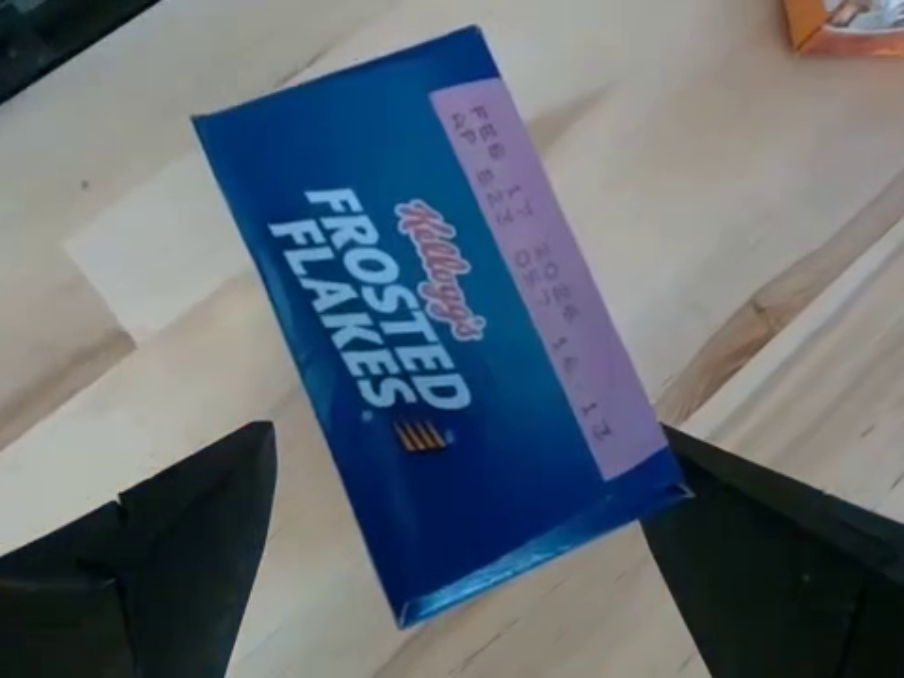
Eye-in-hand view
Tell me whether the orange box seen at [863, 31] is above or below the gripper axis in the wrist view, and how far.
Approximately 3.3 in up.

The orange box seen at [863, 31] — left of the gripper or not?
No

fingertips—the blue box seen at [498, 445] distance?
Approximately 1.4 in.

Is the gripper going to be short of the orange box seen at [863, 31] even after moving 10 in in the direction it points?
No

